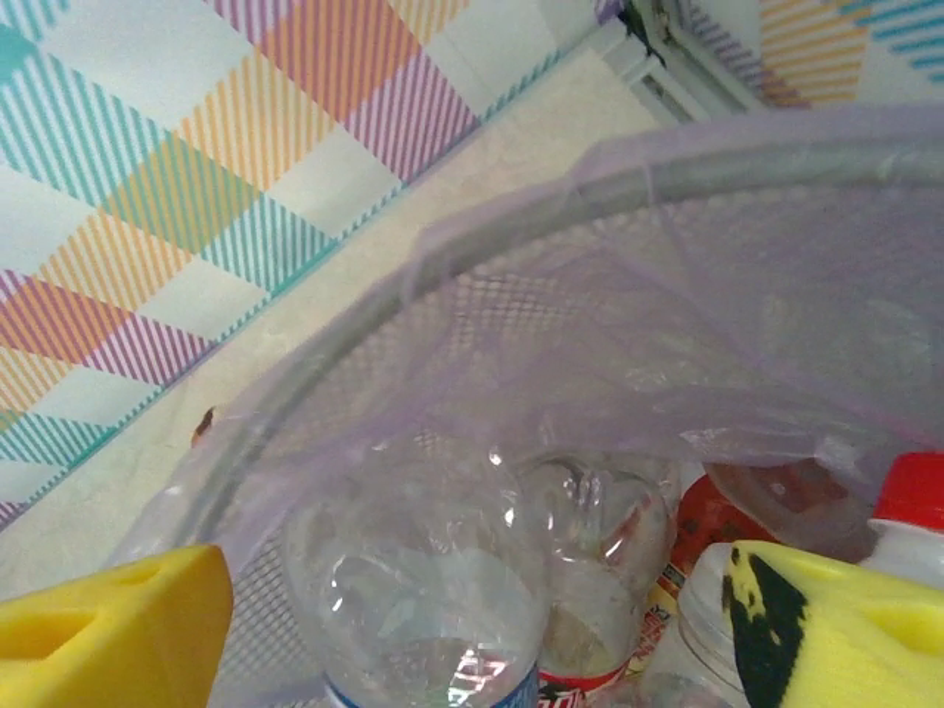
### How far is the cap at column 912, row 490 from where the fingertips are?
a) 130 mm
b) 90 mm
b

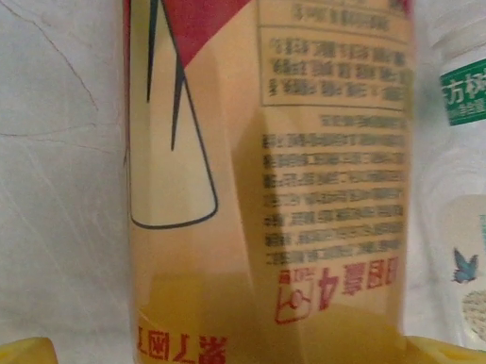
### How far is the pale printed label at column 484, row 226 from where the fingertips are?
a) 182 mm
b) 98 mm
b

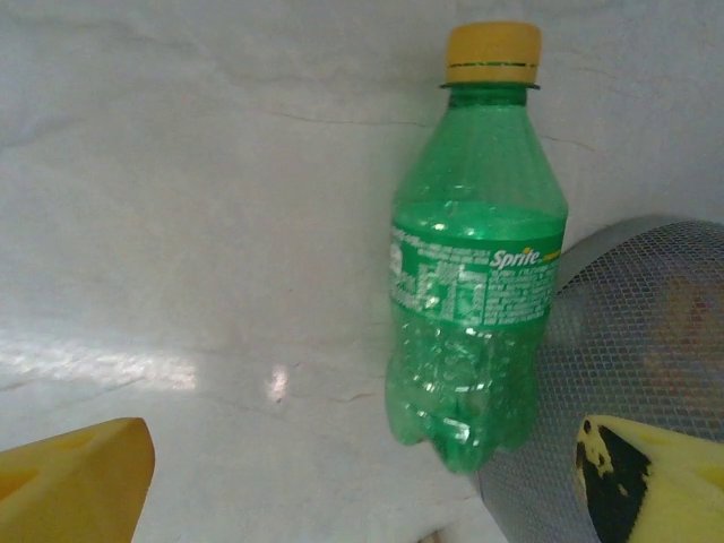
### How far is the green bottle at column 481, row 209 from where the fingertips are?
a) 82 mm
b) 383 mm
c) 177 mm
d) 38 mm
a

